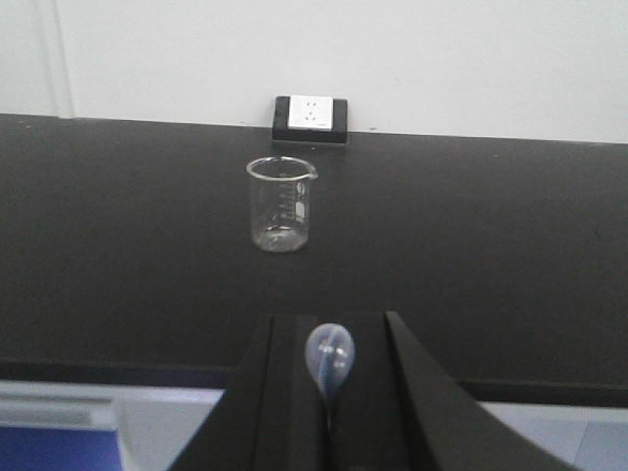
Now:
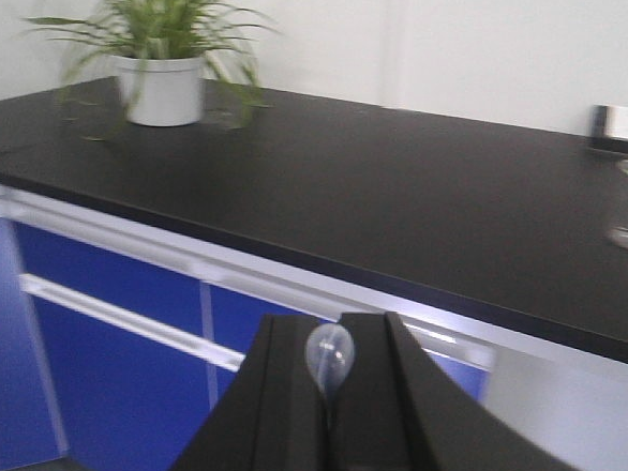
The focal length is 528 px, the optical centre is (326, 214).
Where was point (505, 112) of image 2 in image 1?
[193, 111]
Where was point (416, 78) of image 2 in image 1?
[88, 81]
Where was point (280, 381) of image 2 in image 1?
on the gripper
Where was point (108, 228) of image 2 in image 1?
out of view
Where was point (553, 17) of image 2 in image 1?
[215, 9]
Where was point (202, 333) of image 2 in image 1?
out of view
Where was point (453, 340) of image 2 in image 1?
[67, 407]
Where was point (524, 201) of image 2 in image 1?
[184, 212]
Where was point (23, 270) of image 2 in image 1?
out of view
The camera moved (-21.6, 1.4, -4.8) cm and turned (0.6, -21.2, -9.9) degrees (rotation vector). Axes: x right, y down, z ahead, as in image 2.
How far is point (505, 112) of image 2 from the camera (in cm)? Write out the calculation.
Same point in image 1: (193, 111)
Lens distortion: small
Corrected for the turn = (193, 111) rotated by (-0.6, 21.2, 9.9) degrees = (409, 114)
Shift in x = 409 - 505 = -96 px
Pixels from centre = 409 - 326 = 83 px
Depth = (focal length × move right - pixels from centre × move ahead) / shift = (528 × (-21.6) - 83 × (-4.8)) / (-96) = (-11404.8 - (-398.4)) / (-96) = -11006.4 / (-96) = 114.6 cm
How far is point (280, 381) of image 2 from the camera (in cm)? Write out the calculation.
Same point in image 1: it moves with the camera, so can't triangulate
Depth by eye ≈ 9.2 cm
